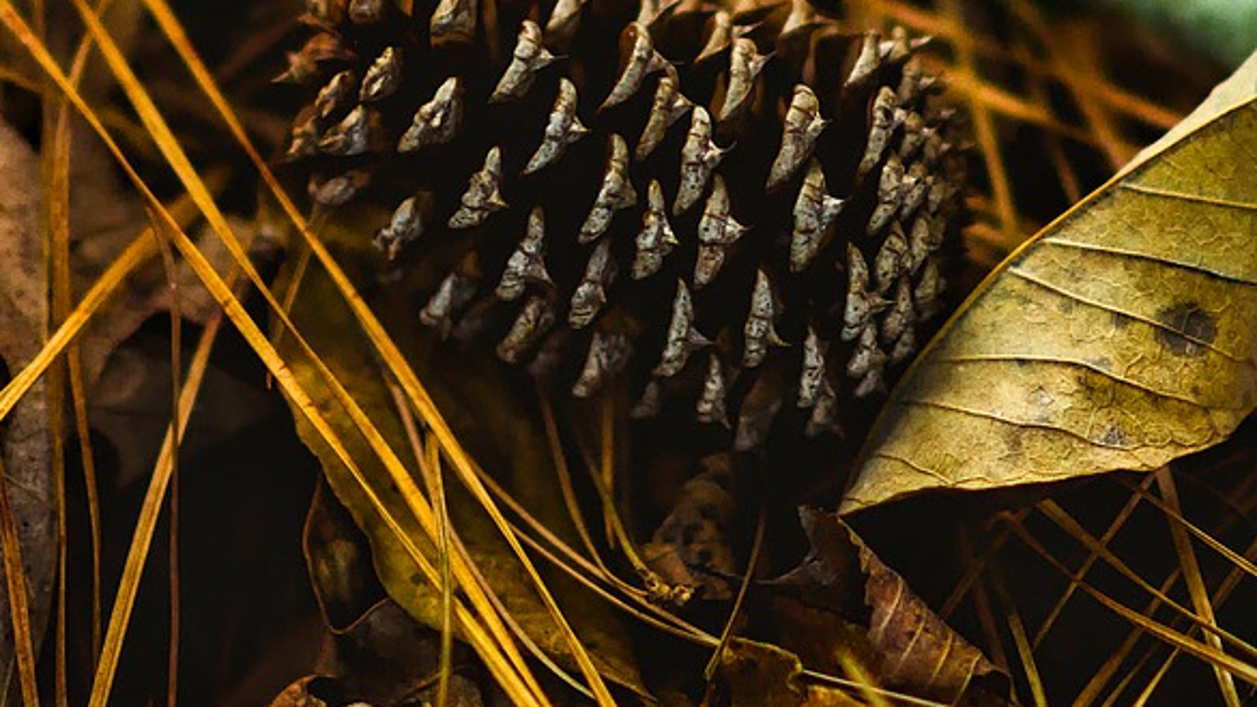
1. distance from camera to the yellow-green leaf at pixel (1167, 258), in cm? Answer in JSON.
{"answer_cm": 19.1}
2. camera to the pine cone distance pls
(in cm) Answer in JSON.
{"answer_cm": 19.4}
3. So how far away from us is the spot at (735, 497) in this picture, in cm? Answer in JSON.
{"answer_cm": 20.5}
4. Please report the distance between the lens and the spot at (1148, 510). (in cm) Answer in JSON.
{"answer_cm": 20.1}
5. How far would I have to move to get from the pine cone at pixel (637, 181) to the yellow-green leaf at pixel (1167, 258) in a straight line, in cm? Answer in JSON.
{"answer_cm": 5.6}
